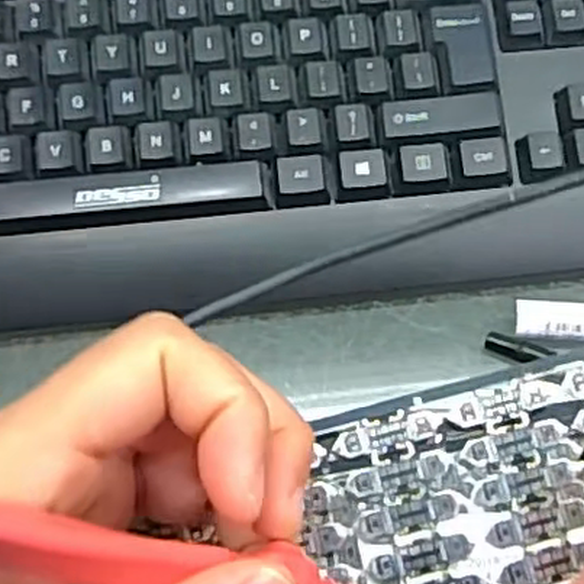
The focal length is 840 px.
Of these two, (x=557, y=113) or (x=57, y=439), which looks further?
(x=557, y=113)

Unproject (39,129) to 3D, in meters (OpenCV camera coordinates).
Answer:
(-0.096, -0.062, 0.341)

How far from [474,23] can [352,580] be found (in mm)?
232

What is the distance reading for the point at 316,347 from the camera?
339 mm

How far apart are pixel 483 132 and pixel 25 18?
187 millimetres

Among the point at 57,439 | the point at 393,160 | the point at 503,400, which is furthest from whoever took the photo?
the point at 393,160

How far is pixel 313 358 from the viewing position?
1.105ft

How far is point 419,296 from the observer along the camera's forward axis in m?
0.34

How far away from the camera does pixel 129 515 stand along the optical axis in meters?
0.20

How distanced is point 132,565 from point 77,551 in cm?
1.1

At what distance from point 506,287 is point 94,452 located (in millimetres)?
222

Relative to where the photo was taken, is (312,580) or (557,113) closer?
(312,580)

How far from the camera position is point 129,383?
0.533 ft

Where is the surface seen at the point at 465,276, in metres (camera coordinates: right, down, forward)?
(0.071, -0.006, 0.339)

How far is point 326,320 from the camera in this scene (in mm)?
343

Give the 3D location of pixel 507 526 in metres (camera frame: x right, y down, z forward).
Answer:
(0.057, 0.062, 0.216)

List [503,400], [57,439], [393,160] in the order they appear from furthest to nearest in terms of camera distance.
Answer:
[393,160], [503,400], [57,439]

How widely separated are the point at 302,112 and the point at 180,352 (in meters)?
0.19

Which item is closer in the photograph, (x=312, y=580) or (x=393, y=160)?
(x=312, y=580)

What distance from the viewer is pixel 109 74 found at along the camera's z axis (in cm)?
34.5

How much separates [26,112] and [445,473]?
22.2 centimetres

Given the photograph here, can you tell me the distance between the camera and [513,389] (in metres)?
0.23

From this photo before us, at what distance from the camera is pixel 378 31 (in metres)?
0.34
